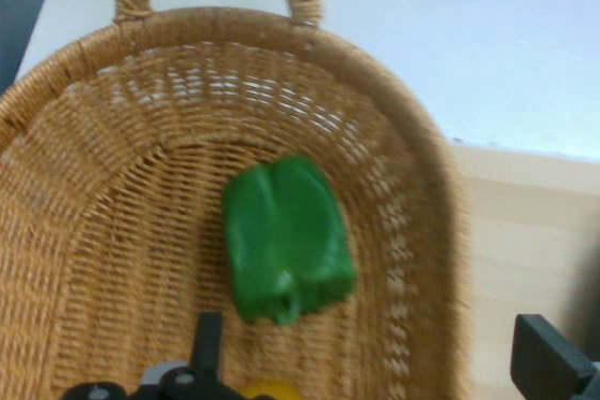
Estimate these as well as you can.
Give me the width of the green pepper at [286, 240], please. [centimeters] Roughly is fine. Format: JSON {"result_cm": 6}
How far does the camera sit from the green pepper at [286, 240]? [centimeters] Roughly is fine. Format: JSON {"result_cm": 32}
